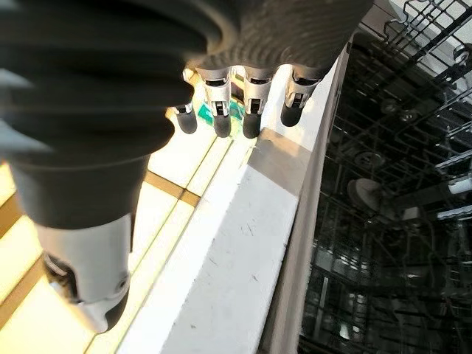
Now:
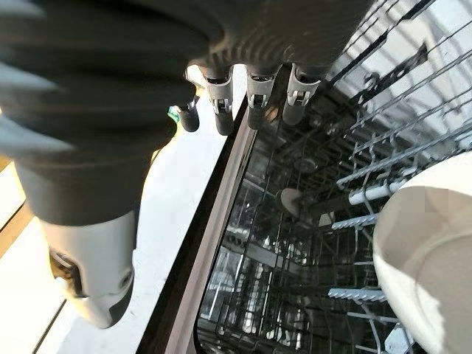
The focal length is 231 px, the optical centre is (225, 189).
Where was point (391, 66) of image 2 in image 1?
out of view
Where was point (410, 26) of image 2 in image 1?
out of view
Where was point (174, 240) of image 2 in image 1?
[286, 204]
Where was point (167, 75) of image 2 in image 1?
on the gripper
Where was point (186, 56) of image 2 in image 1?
on the gripper
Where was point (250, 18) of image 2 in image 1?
on the gripper
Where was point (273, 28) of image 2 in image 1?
on the gripper
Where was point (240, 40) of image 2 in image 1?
on the gripper
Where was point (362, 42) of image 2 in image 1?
[453, 10]
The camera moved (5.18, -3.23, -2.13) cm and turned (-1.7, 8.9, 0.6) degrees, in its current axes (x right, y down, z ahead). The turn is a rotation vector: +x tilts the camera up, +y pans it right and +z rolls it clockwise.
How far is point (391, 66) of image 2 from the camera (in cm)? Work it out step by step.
Same point in image 1: out of view, so can't triangulate
Depth ≈ 42.9 cm
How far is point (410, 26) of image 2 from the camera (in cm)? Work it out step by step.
Same point in image 1: out of view, so can't triangulate
Depth ≈ 36.5 cm
